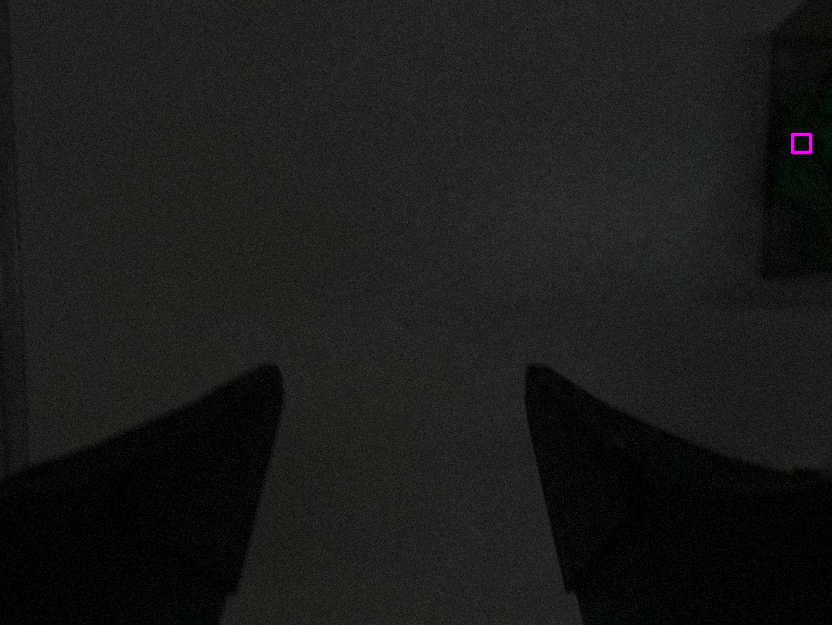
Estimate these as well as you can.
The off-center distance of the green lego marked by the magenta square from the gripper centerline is 23.0 cm right.
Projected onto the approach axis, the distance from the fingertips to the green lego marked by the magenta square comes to 18.3 cm.
